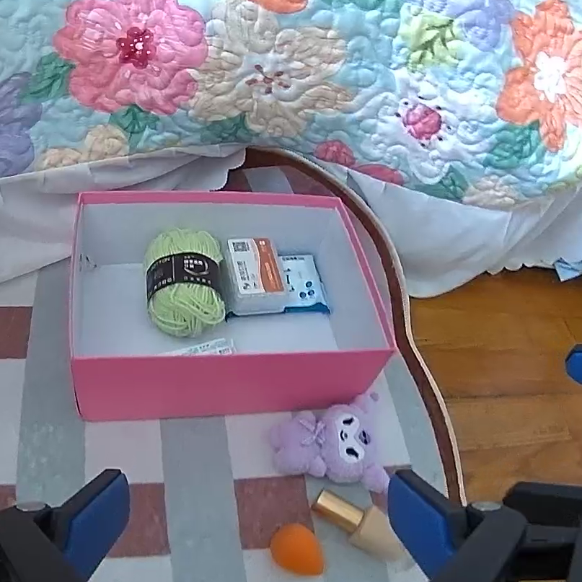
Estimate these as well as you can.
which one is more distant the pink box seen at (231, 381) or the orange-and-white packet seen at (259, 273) The orange-and-white packet, I'd say.
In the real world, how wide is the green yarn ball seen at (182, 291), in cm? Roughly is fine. That'd be about 7cm.
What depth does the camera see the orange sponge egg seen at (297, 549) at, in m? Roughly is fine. 0.42m from the camera.
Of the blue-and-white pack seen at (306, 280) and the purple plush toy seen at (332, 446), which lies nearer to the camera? Going with the purple plush toy.
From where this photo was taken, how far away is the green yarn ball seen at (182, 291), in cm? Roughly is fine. Roughly 50cm.
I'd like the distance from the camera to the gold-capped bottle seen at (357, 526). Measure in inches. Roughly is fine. Maybe 18in.
